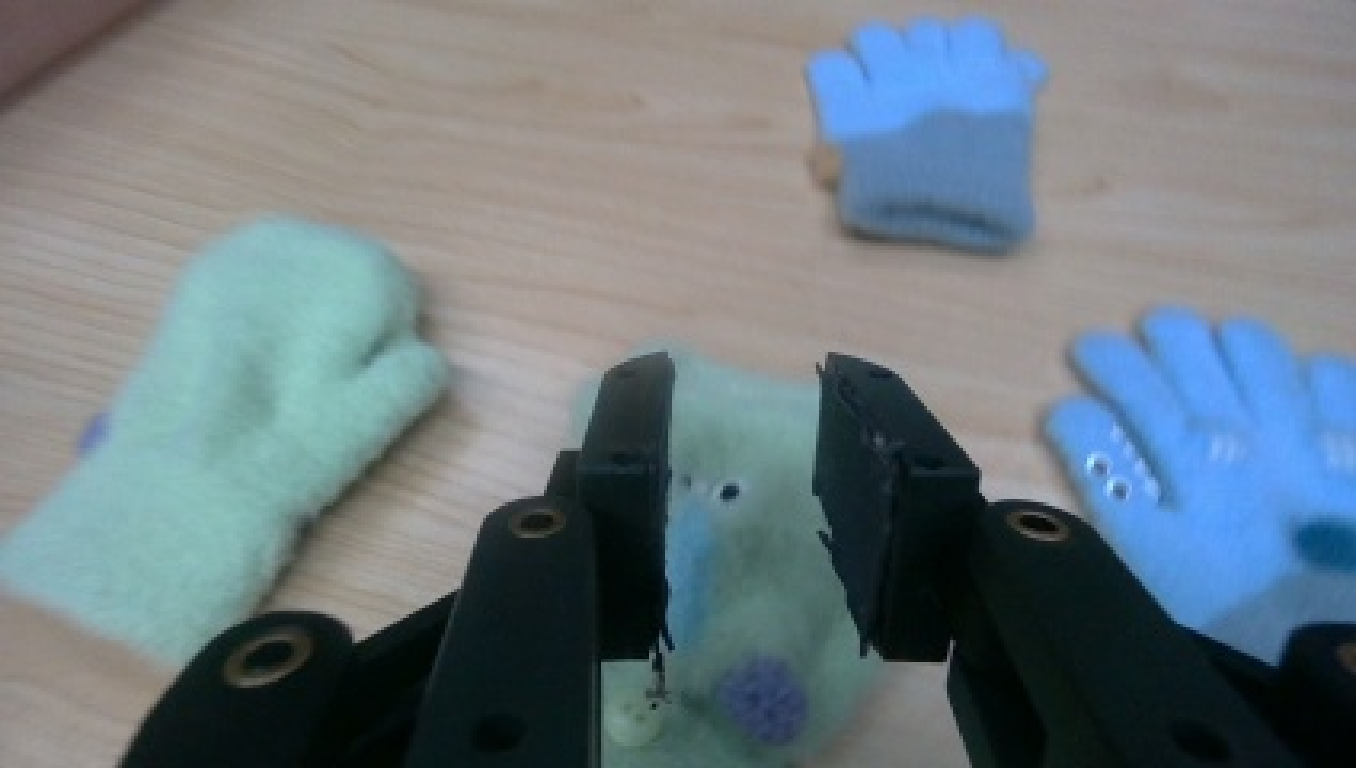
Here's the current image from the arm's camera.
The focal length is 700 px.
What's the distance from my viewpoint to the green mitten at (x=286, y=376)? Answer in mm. 169mm.
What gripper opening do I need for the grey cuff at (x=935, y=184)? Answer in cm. 5.8cm.
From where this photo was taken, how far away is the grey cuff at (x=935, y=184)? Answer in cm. 21.1cm.
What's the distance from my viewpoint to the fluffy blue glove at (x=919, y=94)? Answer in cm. 24.7cm.
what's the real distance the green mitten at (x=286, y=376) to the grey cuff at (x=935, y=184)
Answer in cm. 18.9cm.
